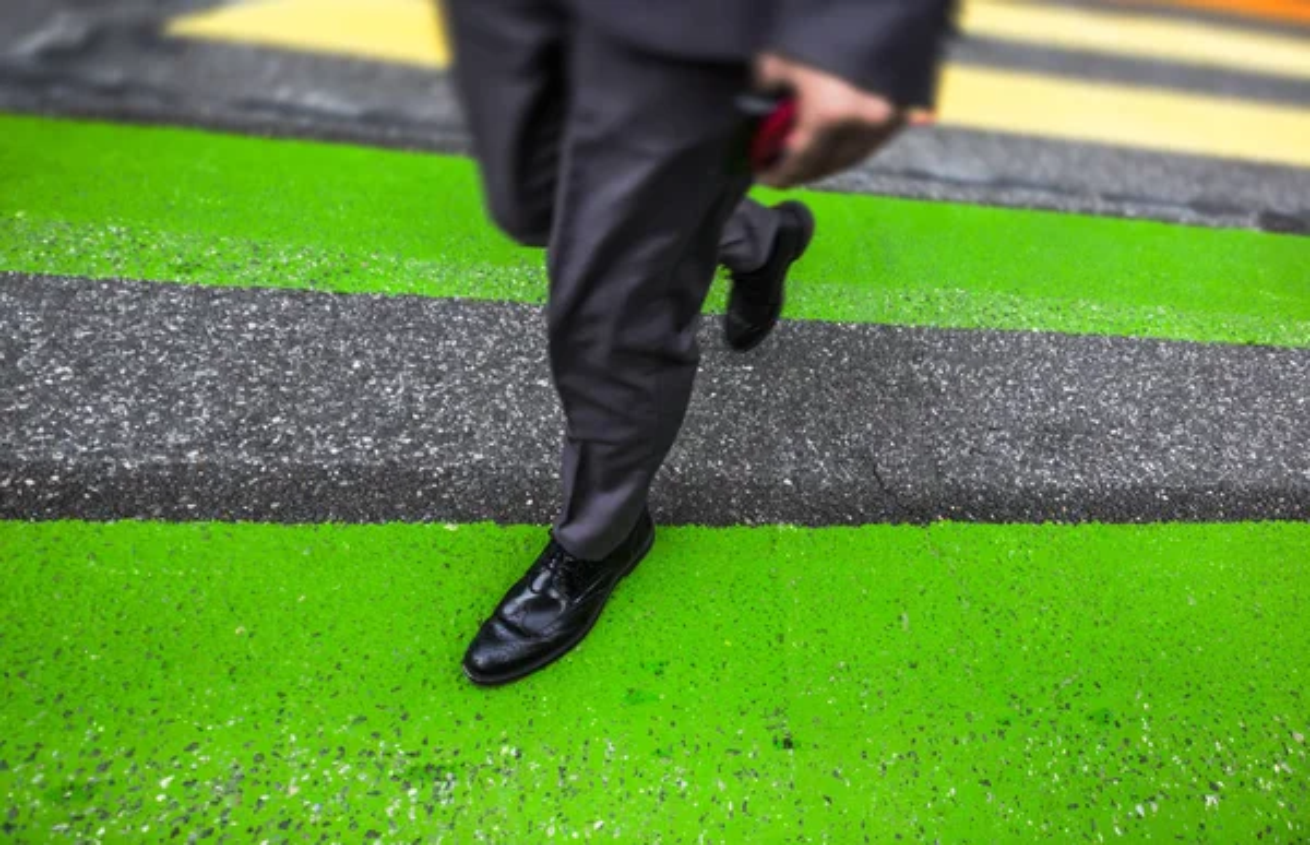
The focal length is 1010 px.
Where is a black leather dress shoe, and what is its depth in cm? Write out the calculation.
Location: (551, 610)
Opposite edges: (470, 677), (653, 522)
Apparent size = √((653 - 470)² + (677 - 522)²) = 240 px
Real size ≈ 25.0 cm
Depth = focal length × real size / apparent size = 1010 × 25.0 / 240 = 105.2 cm
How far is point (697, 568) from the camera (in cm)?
116.8
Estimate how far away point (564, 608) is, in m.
1.054
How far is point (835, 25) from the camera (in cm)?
66.1
